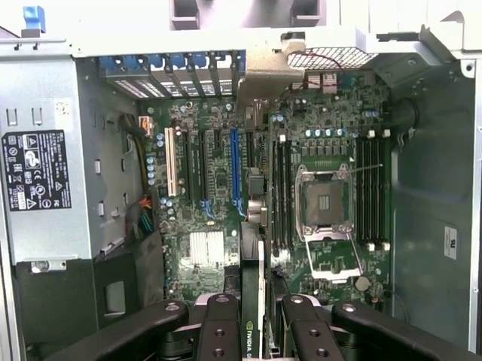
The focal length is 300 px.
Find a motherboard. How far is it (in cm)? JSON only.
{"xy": [315, 150], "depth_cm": 38.7}
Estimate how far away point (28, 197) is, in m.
0.240
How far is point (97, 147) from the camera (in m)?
0.268
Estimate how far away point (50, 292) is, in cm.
24.7
